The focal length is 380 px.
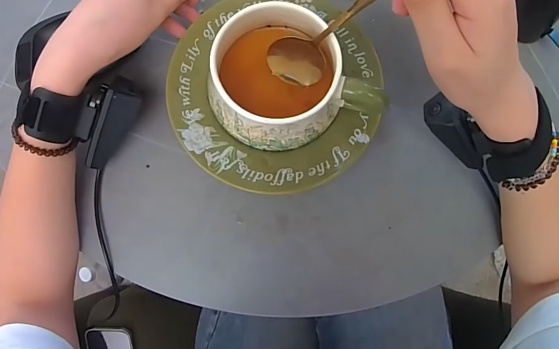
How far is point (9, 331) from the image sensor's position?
0.214 metres

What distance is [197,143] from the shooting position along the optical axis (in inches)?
10.60

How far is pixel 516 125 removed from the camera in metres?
0.184

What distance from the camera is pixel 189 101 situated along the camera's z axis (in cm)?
27.5

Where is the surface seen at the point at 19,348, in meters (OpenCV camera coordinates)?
(-0.178, 0.138, 0.208)

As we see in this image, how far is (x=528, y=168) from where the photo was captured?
0.209 m

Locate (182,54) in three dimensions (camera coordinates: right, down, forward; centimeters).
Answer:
(-7.4, -9.2, 27.7)

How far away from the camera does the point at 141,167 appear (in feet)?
0.961

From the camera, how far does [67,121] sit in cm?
22.4

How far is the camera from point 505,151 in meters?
0.210

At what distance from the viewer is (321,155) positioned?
273 millimetres
